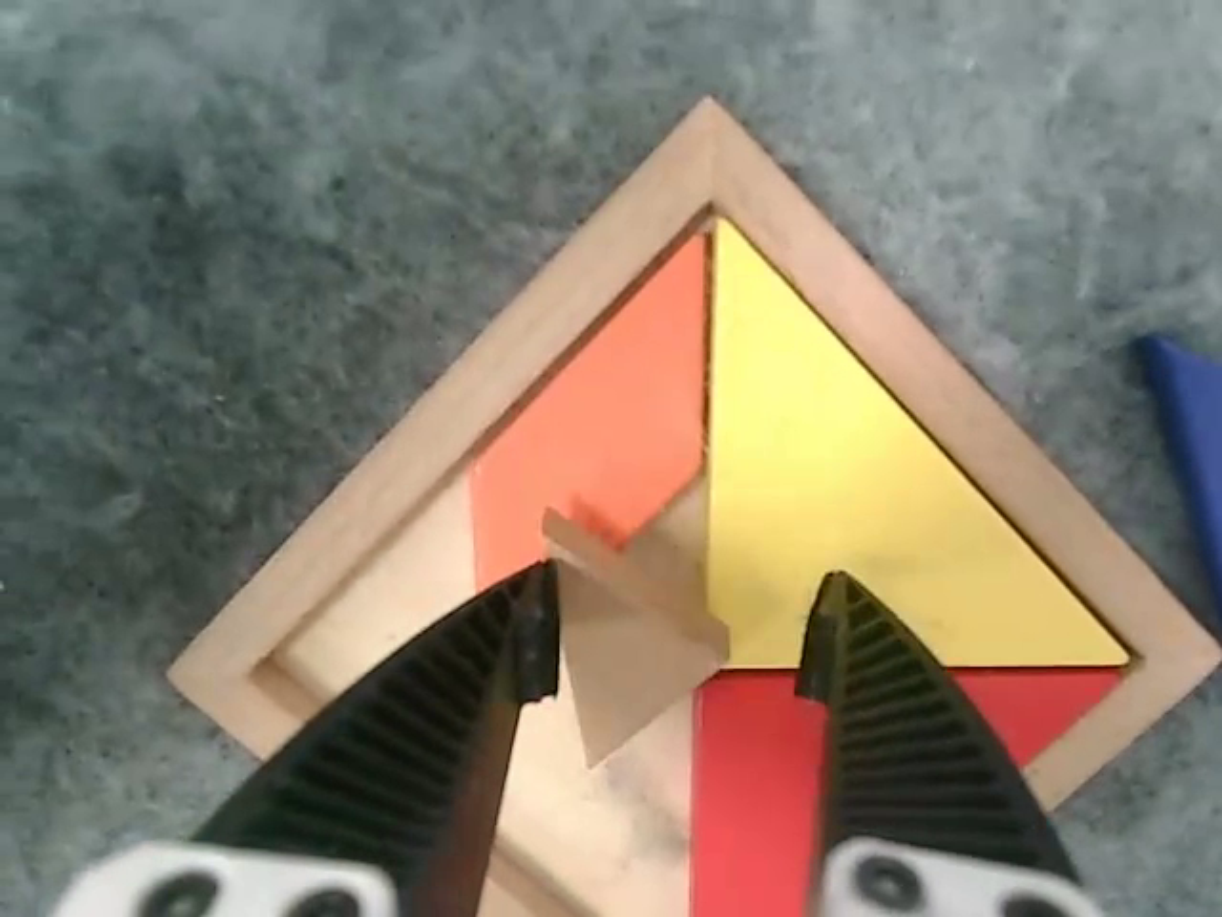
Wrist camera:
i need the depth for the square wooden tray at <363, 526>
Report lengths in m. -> ~0.136 meters
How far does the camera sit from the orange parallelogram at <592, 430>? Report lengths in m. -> ~0.133 meters
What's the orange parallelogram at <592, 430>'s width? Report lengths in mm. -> ~26 millimeters
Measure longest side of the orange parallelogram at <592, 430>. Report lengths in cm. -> ~5.2 centimeters
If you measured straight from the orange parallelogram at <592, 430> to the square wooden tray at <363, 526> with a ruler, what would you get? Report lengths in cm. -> ~3.9 centimeters
